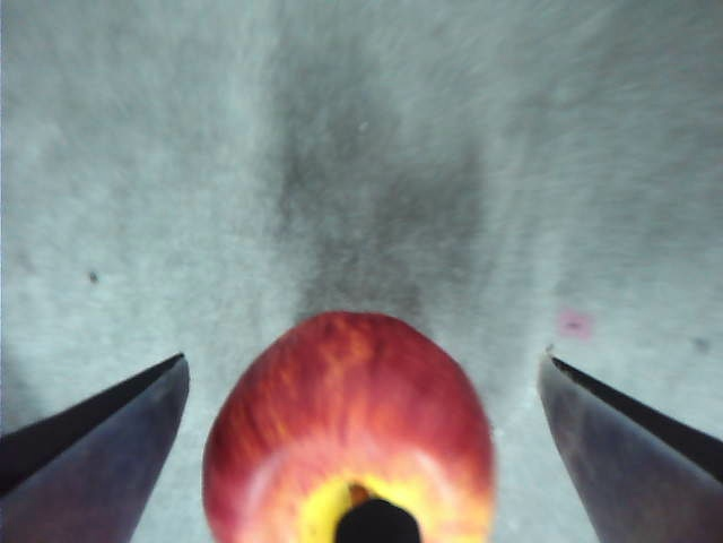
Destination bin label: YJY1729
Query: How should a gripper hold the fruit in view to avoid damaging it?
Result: It should close slowly and hold the fruit with gentle, even pressure so it doesn't bruise.
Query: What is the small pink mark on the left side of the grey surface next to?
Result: The small pink mark is on the right side of the surface, near the tip of the right gripper finger.
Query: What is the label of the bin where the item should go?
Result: The item should go in the bin labelled YJY1729.
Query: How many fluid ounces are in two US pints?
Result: Two US pints contain 32 US fluid ounces.
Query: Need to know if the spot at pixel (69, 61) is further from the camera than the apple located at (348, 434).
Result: yes
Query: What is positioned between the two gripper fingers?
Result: A red and yellow apple
